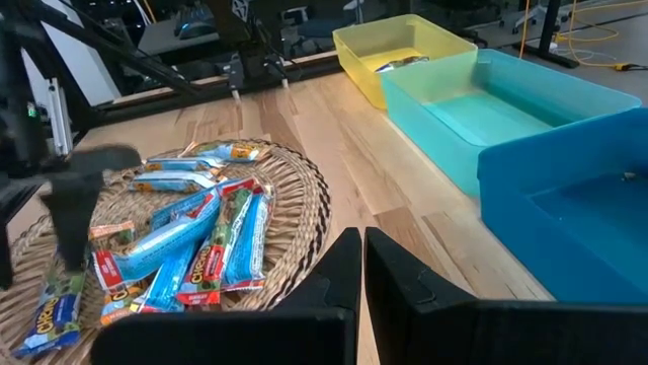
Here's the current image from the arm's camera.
Estimate depth: the dozen Granola Bars at (x=192, y=248). Answer in cm. Answer: 31.5
Nearer to camera: the point at (x=357, y=205), or the point at (x=241, y=25)? Answer: point at (x=357, y=205)
Looking at this photo, would you say the point at (x=489, y=98) is nearer to the camera than the point at (x=643, y=237)? Reply YES or NO. Answer: NO.
Work out how far the point at (x=256, y=106) is from the camera's viewpoint. Answer in cm. Answer: 65.2
From this vantage point, how far off is the point at (x=97, y=141)? Answer in cm. Answer: 59.9
How far away from the viewer does the point at (x=434, y=224) sit? Answer in cm. Answer: 33.1
Measure the straight-line distance from the dozen Granola Bars at (x=192, y=248) to the point at (x=643, y=237). Answer in cm. Answer: 40.0
